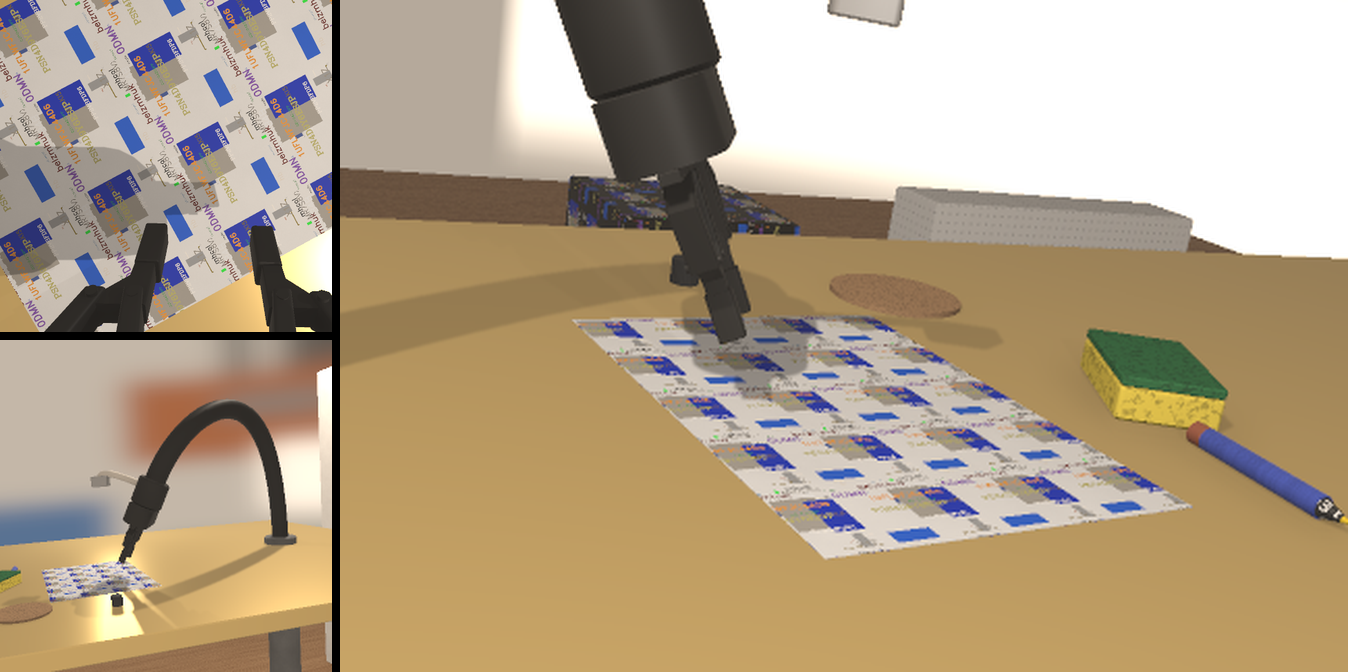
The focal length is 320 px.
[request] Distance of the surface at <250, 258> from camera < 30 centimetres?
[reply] yes
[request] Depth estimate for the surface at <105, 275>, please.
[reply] approximately 20.2 centimetres
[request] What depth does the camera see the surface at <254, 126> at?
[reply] approximately 18.9 centimetres
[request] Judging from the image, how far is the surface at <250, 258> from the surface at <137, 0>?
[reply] approximately 17.0 centimetres
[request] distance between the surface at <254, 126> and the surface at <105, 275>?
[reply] approximately 12.8 centimetres
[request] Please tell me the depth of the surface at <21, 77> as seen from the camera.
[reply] approximately 20.3 centimetres
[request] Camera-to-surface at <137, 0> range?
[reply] approximately 19.4 centimetres
